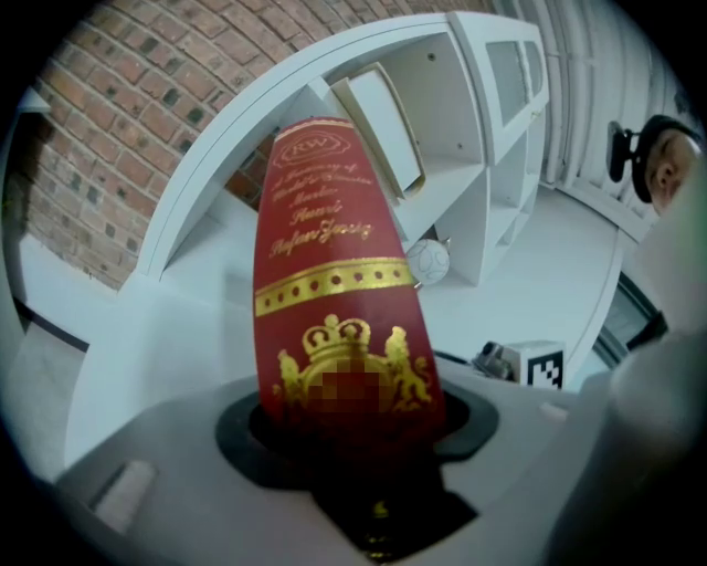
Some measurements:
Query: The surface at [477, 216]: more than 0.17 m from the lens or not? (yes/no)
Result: yes
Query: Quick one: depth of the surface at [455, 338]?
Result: about 0.751 m
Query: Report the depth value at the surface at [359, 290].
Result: about 0.066 m
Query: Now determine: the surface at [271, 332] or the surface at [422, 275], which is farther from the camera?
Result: the surface at [422, 275]
